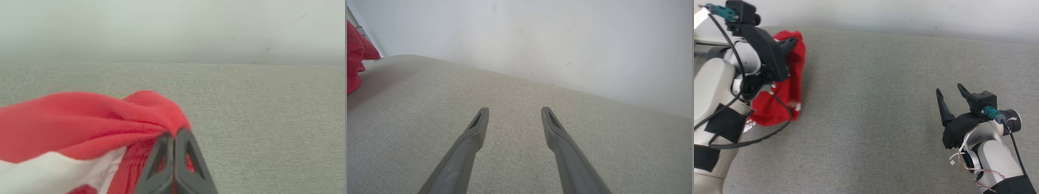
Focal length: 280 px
Estimate depth: the surface at (275, 42).
About 548 millimetres
Estimate depth: the surface at (263, 14).
About 493 millimetres
Estimate depth: the surface at (110, 36).
About 510 millimetres
Estimate depth: the surface at (301, 105).
About 372 millimetres
Estimate depth: the surface at (12, 91).
About 326 millimetres
Estimate depth: the surface at (10, 97).
About 320 millimetres
The surface at (323, 157) — depth?
About 326 millimetres
